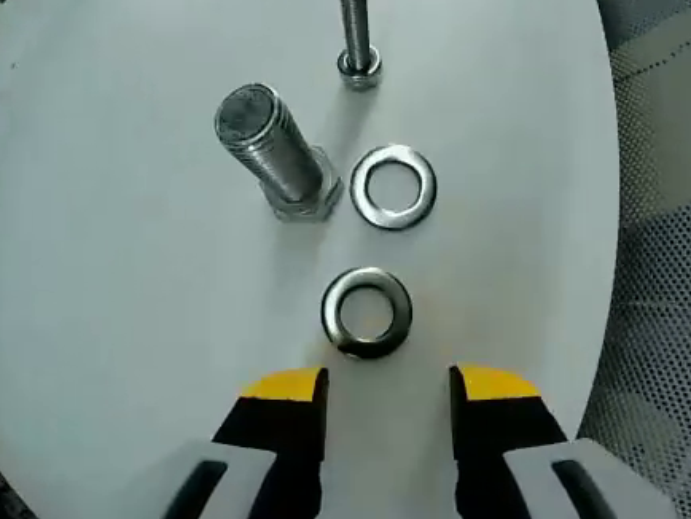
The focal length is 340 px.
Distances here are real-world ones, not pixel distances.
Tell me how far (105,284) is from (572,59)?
0.294 meters

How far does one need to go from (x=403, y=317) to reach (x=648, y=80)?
0.222 meters

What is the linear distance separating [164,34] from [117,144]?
0.267 ft

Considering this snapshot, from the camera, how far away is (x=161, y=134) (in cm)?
15.7

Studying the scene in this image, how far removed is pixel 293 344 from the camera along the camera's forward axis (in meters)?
0.142

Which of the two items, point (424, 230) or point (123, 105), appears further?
point (123, 105)

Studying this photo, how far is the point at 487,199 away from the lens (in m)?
0.136

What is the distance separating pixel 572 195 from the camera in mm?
132

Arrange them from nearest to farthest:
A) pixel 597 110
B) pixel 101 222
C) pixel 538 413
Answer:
1. pixel 538 413
2. pixel 597 110
3. pixel 101 222

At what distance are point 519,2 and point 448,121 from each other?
4.22 inches

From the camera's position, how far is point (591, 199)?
130 mm

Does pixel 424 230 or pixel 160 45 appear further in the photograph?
pixel 160 45

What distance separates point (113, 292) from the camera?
154 mm

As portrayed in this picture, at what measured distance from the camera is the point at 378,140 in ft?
0.469

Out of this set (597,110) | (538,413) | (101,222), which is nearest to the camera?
(538,413)

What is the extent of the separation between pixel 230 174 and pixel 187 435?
0.135 metres

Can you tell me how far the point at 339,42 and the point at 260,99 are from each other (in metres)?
0.102

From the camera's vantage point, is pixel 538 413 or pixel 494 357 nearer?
pixel 538 413

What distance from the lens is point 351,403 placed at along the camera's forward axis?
138 millimetres

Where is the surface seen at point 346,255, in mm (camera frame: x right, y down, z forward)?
(0, -2, 142)

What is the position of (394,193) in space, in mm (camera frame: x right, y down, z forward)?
(21, -28, 141)

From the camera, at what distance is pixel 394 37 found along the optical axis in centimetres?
14.6

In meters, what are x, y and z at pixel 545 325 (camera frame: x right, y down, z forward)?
(0.088, 0.032, 0.131)
